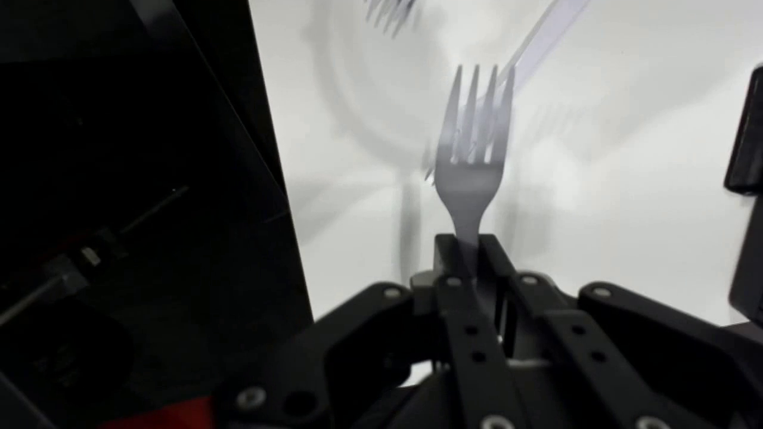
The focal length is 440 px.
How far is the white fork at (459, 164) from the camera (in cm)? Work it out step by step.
Physical size ≈ 2.5 cm
Endpoints: (435, 160), (503, 172)
Size in the image = √((503 - 435)² + (172 - 160)²) = 69 px
Distance from the camera = focal length · physical size / size in the image = 440 · 2.5 / 69 = 15.9 cm
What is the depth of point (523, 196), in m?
0.267
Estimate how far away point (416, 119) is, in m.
0.250
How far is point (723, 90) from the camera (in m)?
0.247
